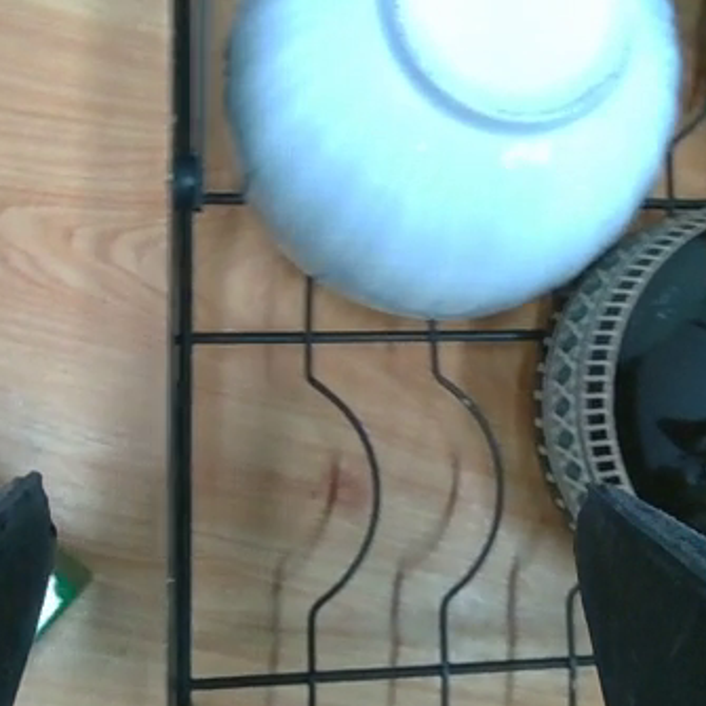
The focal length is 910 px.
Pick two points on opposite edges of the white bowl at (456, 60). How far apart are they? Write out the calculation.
Real size ≈ 10.4 cm
Edge pixels: (228, 100), (677, 100)
Size in pixels = 677 - 228 = 449 px
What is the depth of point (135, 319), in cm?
26.1
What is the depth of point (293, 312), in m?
0.268
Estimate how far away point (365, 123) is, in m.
0.193
